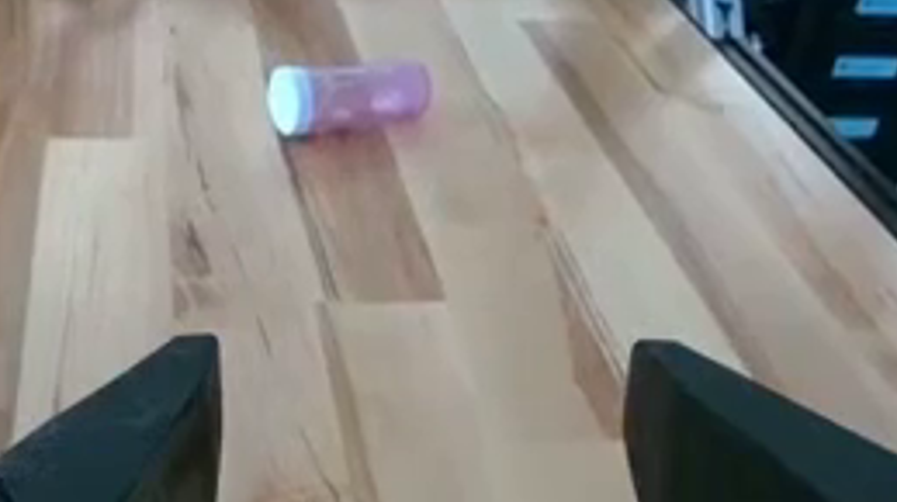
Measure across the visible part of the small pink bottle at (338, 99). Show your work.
Physical size ~ 6.7 cm
Edge pixels: (268, 102), (430, 96)
Apparent size = sqrt((430 - 268)**2 + (102 - 96)**2) = 162 px
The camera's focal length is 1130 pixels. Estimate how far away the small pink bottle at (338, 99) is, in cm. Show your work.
Depth = focal length * physical size / apparent size = 1130 * 6.7 / 162 = 46.7 cm
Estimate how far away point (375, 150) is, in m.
0.44
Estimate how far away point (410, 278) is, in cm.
37.3
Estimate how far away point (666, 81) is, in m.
0.52
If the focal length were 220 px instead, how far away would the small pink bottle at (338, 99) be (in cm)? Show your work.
Depth = focal length * physical size / apparent size = 220 * 6.7 / 162 = 9.1 cm
